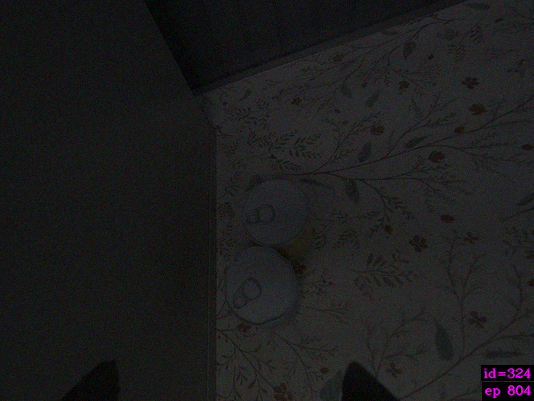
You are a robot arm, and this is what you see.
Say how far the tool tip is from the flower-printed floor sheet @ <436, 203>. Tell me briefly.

0.311 m in a straight line.

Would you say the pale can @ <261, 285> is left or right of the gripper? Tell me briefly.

Right.

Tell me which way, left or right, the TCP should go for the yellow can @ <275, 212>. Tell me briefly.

Right.

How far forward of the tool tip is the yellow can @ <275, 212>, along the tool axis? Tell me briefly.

0.200 m ahead.

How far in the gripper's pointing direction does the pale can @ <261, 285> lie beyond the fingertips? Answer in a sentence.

The pale can @ <261, 285> is 0.148 m ahead.

